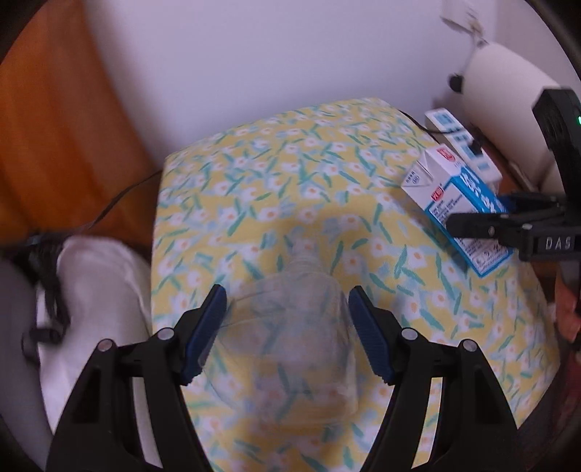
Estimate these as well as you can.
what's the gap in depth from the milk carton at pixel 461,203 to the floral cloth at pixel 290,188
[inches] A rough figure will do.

4 inches

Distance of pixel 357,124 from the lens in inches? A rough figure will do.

11 inches

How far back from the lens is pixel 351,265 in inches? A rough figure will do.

7 inches

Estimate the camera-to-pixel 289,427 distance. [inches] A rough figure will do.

4 inches

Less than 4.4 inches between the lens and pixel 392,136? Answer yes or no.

no

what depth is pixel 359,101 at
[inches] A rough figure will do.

13 inches

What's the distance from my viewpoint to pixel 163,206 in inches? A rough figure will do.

9 inches

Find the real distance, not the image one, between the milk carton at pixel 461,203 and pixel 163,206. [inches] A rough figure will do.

11 inches

